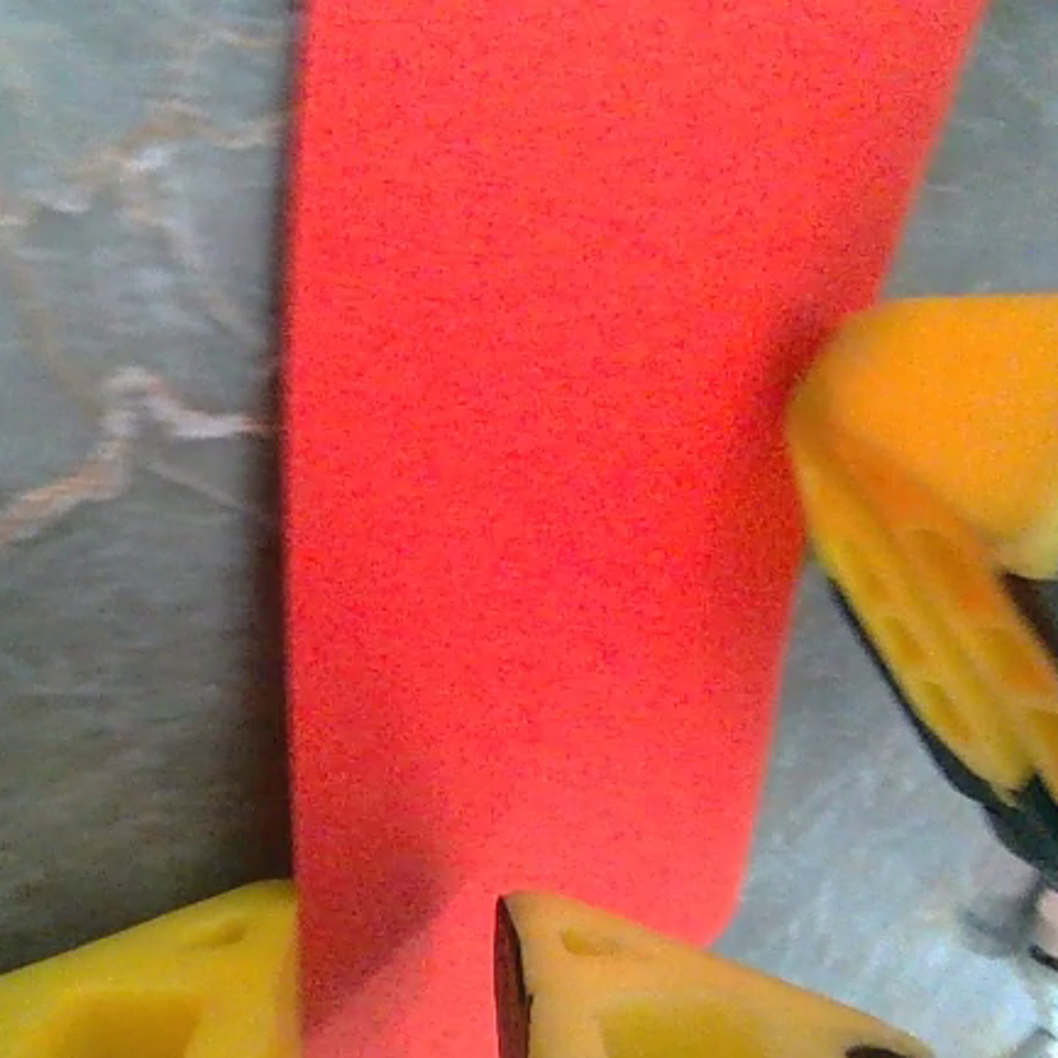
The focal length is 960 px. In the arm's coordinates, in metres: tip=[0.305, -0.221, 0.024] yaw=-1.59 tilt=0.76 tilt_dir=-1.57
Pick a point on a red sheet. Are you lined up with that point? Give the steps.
Red sheet: pixel (587, 226)
Spot straight below the gripper: (361, 905)
Error right in the picture ≈ 0.032 m
Error up in the picture ≈ 0.064 m
Picture right, in the arm's axes = (cos(yaw), sin(yaw)) = (cos(-1.59), sin(-1.59)) = (-0.019, -1.000)
Picture up, in the arm's axes = (-sin(yaw), cos(yaw)) = (1.000, -0.019)
Move = error right * picture right + error up * picture up = 0.032 * (-0.019, -1.000) + 0.064 * (1.000, -0.019) = (0.063, -0.033) m
Target = tip + move = (0.305, -0.221) + (0.063, -0.033) = (0.368, -0.254) m
Distance to move = sqrt(0.063^2 + (-0.033)^2) = 0.071 m
Lined up (within 0.02 m)? 0.071 >= 0.02, so no
